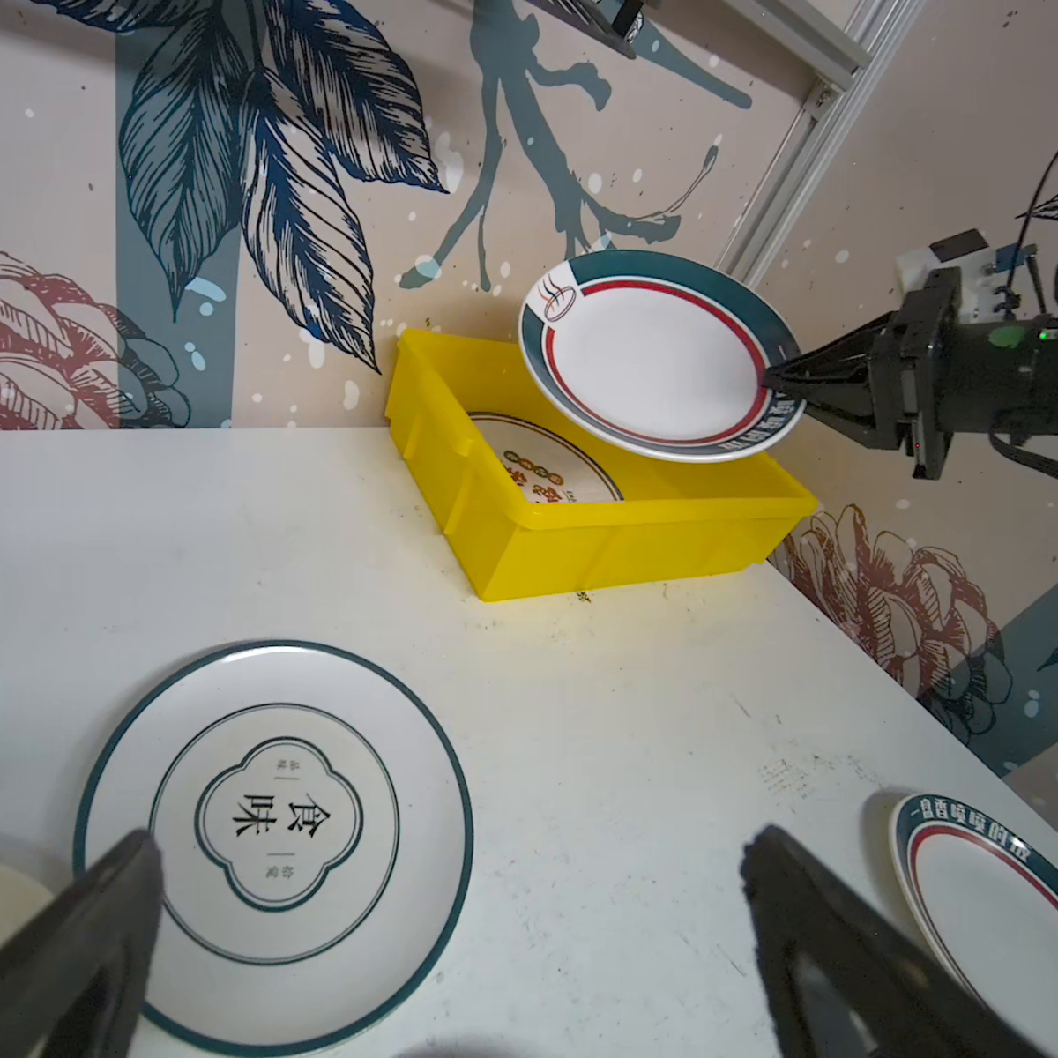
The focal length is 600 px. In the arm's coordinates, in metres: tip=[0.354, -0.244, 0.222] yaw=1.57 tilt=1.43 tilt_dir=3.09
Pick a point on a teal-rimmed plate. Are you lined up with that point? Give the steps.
Teal-rimmed plate: pixel (274, 915)
Where the gripper would land if lowered vertically: below the picture
Gap right in the picture ≈ -0.010 m
Gap up in the picture ≈ 0.072 m
Picture right, in the arm's axes = (cos(yaw), sin(yaw)) = (cos(1.57), sin(1.57)) = (0.001, 1.000)
Picture up, in the arm's axes = (-sin(yaw), cos(yaw)) = (-1.000, 0.001)
Move = gap right * picture right + gap up * picture up = -0.010 * (0.001, 1.000) + 0.072 * (-1.000, 0.001) = (-0.072, -0.010) m
Goal = tip + move = (0.354, -0.244) + (-0.072, -0.010) = (0.282, -0.254) m
Length of the move = sqrt((-0.072)^2 + (-0.010)^2) = 0.073 m
Lined up (within 0.02 m)? 0.073 >= 0.02, so no
